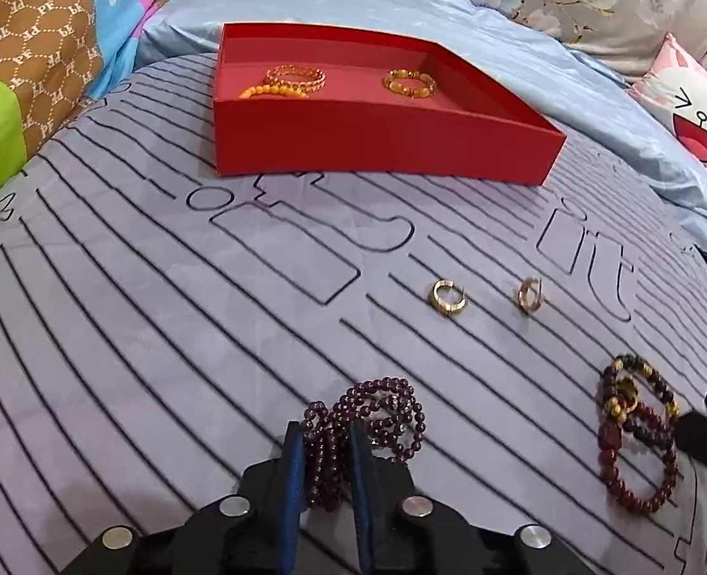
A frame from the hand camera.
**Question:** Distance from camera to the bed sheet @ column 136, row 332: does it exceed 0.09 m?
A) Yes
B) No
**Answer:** A

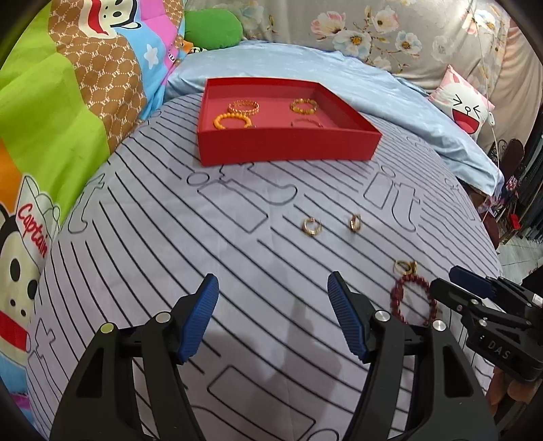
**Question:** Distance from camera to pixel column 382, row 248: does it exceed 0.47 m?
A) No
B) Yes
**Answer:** A

